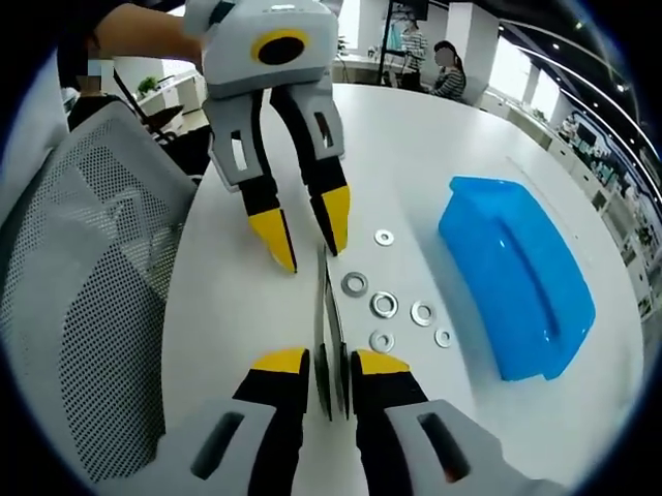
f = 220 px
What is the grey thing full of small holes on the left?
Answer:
A mesh basket or bin
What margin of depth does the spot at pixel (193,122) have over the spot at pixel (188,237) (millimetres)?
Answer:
2150
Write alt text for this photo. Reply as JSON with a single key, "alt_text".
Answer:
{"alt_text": "Fisheye view of two grippers with yellow-tipped fingers over a white table, with a thin metal tool between them and other items nearby, in a bright office."}
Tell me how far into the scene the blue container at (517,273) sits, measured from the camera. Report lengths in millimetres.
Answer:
101
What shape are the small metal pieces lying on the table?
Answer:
Flat rings
